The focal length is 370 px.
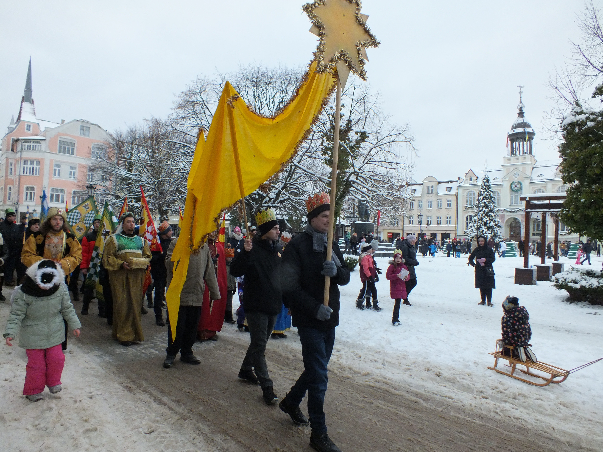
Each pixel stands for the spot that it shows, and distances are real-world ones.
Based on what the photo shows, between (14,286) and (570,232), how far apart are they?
17136mm

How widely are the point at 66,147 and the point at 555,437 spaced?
192ft

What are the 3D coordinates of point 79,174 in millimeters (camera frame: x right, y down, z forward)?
(-29787, -6952, 50219)

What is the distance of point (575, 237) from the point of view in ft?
191

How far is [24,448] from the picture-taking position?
3055mm

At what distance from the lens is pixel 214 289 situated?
5699 millimetres

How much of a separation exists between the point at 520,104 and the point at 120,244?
72.3m

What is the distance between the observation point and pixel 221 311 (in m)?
6.75

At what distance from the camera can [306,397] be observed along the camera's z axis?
440 cm

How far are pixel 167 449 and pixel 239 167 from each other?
2.76m

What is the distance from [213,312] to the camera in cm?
659

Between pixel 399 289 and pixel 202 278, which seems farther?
pixel 399 289

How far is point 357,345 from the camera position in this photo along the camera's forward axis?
21.3 feet

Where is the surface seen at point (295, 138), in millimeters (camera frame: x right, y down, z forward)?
(-65, -980, 4195)

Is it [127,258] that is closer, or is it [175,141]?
[127,258]

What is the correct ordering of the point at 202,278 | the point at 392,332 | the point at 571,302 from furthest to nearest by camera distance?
the point at 571,302
the point at 392,332
the point at 202,278

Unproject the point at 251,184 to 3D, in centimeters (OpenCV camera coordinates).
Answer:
(-57, -47, 423)

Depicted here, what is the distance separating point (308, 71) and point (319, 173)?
670 inches

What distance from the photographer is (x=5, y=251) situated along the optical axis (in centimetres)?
869

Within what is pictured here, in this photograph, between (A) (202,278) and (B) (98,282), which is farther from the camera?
(B) (98,282)

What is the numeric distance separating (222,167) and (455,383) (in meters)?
4.07

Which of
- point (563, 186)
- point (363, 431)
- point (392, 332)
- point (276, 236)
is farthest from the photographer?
point (563, 186)

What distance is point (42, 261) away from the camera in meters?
3.95
